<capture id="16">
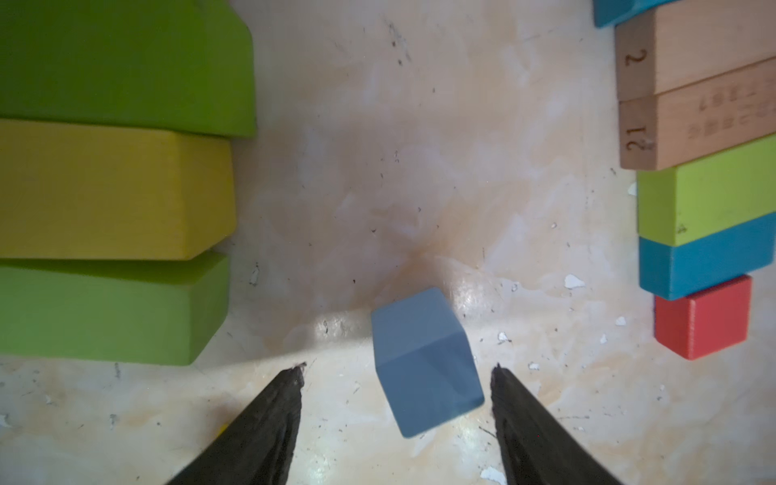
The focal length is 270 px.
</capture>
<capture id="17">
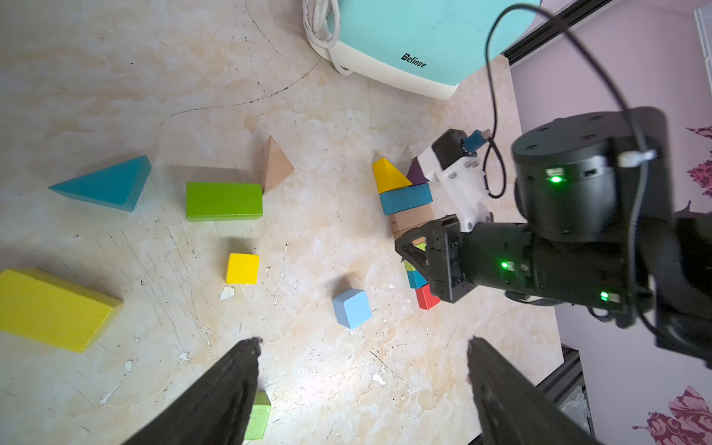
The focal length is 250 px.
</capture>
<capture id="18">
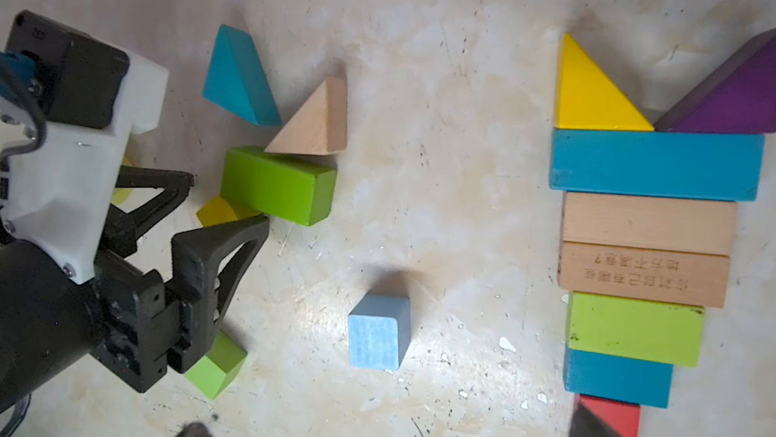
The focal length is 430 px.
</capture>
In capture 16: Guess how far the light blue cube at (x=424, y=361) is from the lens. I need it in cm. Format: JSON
{"estimate_cm": 8.4}
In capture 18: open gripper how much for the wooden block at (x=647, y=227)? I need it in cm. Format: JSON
{"estimate_cm": 2.4}
